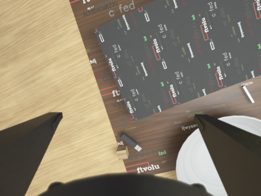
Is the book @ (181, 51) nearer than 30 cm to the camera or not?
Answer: Yes
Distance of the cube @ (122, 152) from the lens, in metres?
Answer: 0.303 m
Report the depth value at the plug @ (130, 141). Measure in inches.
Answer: 11.9 in
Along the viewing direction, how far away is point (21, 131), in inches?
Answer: 3.0 in
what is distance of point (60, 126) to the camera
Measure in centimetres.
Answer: 32.1 cm
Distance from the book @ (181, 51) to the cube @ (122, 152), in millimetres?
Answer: 198 mm
